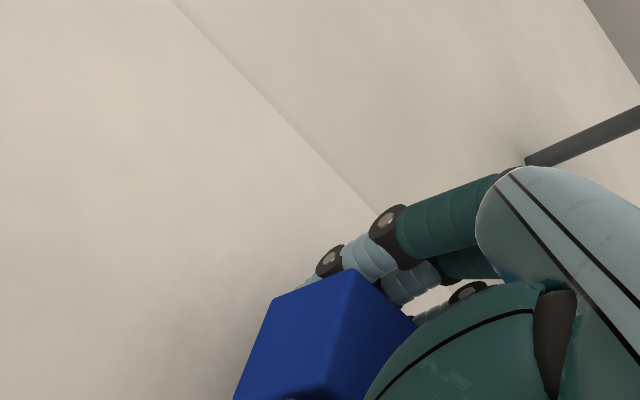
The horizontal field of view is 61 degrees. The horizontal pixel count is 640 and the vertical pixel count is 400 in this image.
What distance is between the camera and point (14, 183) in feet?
0.509

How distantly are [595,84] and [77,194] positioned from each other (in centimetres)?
70.7

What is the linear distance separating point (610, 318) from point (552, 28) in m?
0.684

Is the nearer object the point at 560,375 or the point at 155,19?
the point at 560,375

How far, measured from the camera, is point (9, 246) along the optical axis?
0.485 ft

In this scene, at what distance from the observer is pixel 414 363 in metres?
0.083

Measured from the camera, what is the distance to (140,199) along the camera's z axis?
0.181 meters

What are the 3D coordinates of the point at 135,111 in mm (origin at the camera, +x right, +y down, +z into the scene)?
(-66, -31, 193)

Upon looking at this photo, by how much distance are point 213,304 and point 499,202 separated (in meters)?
0.112

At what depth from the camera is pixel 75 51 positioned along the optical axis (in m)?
0.185

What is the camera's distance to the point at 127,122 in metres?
0.189

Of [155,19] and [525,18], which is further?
[525,18]

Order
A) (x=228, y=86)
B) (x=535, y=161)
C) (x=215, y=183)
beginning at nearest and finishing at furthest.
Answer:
(x=215, y=183)
(x=228, y=86)
(x=535, y=161)

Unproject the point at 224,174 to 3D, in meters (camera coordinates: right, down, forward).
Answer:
(-0.037, -0.010, 0.210)

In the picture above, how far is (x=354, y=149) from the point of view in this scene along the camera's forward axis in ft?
0.932

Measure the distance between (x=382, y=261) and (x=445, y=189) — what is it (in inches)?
7.77

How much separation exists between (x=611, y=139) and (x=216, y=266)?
1.087 feet

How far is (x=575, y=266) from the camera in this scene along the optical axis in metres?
0.079

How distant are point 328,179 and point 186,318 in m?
0.102

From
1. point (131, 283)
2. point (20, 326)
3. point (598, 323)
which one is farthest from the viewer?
point (131, 283)

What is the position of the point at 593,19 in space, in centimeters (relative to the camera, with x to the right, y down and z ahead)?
(43.5, -28.7, 86.3)

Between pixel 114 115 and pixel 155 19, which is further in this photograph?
pixel 155 19

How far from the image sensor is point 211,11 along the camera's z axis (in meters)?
0.248
